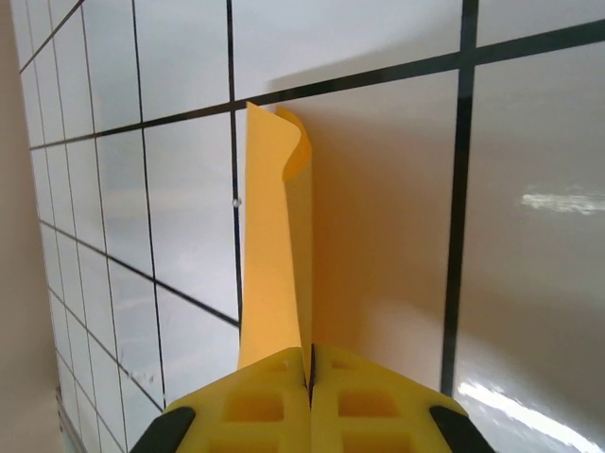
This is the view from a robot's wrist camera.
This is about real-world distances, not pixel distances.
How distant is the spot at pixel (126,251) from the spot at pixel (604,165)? 28 cm.
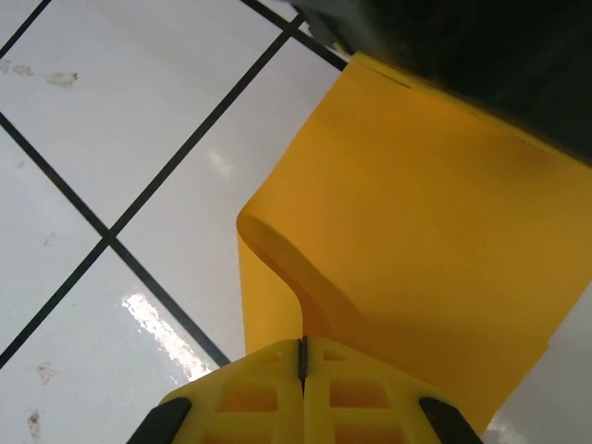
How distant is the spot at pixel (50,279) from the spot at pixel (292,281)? 9 cm.
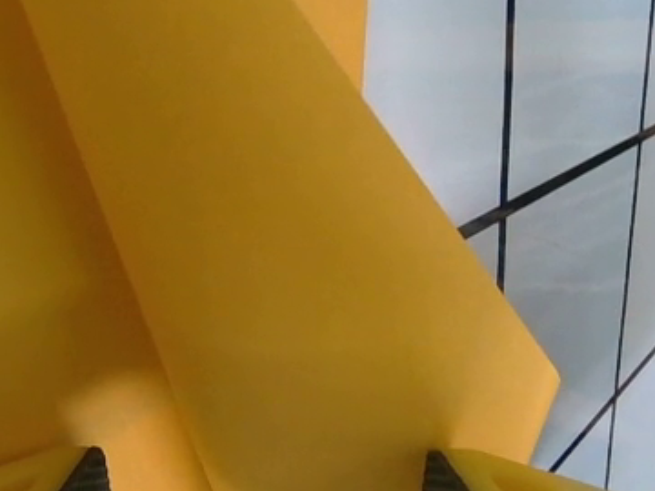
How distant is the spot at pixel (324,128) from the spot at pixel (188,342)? 3 cm.
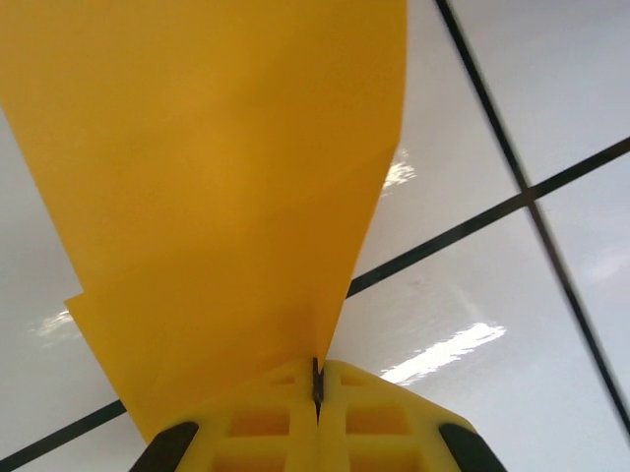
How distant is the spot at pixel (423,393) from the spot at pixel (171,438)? 8 cm.
